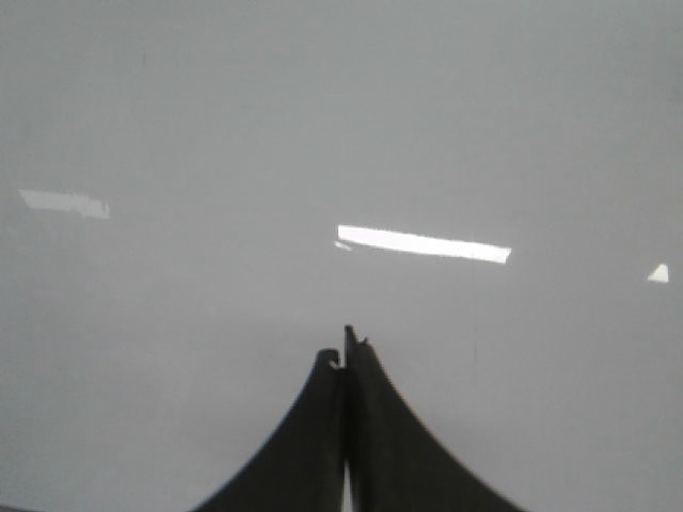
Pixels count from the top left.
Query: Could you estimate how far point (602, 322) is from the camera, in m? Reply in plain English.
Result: The z-distance from the camera to point (602, 322) is 0.353 m.
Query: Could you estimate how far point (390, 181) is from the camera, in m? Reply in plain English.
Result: The z-distance from the camera to point (390, 181) is 0.371 m.
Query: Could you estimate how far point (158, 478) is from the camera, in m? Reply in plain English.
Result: The z-distance from the camera to point (158, 478) is 0.368 m.
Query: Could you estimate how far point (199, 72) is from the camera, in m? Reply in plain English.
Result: The z-distance from the camera to point (199, 72) is 0.387 m.
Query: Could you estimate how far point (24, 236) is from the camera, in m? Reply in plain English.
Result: The z-distance from the camera to point (24, 236) is 0.386 m.
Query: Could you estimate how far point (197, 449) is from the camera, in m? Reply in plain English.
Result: The z-distance from the camera to point (197, 449) is 0.367 m.
